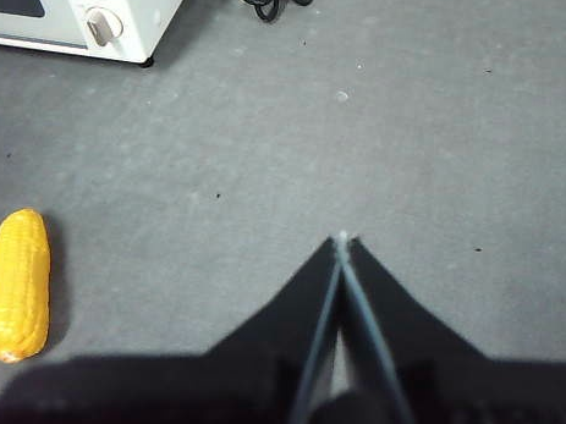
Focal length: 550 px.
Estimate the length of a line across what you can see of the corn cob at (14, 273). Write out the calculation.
Actual size ≈ 12.2 cm
Edge pixels: (13, 362), (16, 212)
Size in pixels = √((16 - 13)² + (362 - 212)²) = 150 px
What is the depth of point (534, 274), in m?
0.492
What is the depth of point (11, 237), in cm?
44.5
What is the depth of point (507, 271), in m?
0.493
